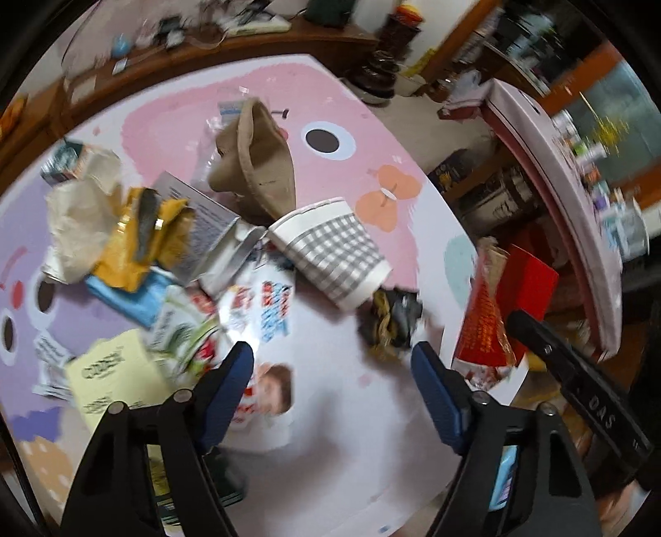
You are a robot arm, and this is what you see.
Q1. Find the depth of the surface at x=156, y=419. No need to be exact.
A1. Approximately 0.06 meters.

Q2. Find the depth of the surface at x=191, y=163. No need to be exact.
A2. Approximately 0.21 meters.

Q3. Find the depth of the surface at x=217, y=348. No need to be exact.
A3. Approximately 0.15 meters.

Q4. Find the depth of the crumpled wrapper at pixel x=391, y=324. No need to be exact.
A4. Approximately 0.18 meters.

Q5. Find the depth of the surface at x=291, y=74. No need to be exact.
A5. Approximately 0.29 meters.

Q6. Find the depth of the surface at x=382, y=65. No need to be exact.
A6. Approximately 1.05 meters.

